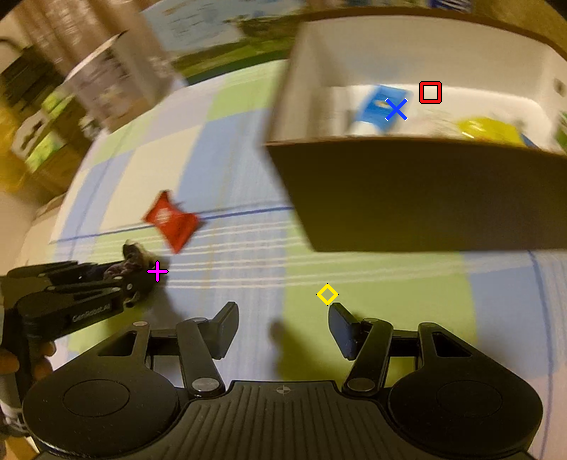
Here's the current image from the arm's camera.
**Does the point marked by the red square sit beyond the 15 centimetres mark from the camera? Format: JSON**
{"answer": true}

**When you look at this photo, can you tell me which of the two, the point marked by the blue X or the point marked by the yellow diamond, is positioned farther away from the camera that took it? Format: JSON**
{"answer": "point marked by the blue X"}

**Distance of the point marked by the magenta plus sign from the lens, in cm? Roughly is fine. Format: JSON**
{"answer_cm": 25}

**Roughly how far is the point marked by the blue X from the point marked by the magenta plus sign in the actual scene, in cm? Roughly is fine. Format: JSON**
{"answer_cm": 32}

